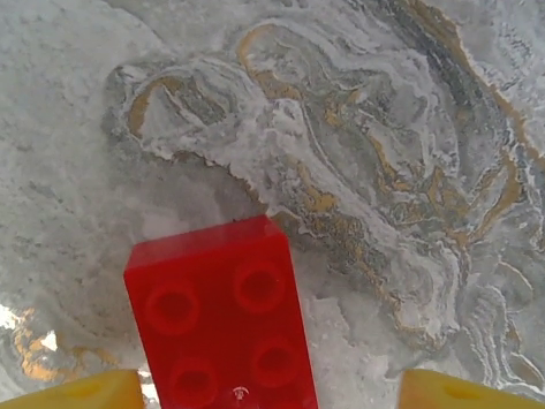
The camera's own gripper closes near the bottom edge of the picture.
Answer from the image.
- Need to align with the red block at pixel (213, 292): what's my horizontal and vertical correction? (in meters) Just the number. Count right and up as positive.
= (-0.011, 0.023)
